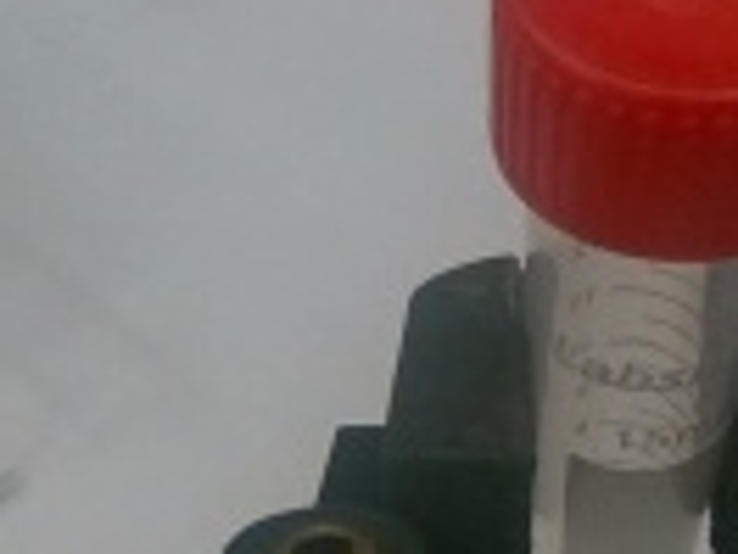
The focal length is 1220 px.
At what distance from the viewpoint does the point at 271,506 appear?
275 millimetres

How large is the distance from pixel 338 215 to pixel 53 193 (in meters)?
0.08

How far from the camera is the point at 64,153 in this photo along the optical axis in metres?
0.36

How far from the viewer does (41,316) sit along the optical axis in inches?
12.60

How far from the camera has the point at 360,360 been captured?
0.30 meters

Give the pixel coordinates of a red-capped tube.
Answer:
[656,304]

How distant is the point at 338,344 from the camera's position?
305 mm

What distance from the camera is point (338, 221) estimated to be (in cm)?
33.3

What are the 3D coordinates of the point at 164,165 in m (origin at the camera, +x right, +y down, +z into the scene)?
(-0.055, -0.030, 0.355)

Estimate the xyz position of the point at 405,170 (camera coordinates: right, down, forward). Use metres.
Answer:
(0.011, -0.029, 0.344)

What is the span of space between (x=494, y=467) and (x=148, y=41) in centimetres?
33.8

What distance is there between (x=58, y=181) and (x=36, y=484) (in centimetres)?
10.0

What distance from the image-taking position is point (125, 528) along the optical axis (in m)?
0.28

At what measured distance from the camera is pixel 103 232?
339 millimetres
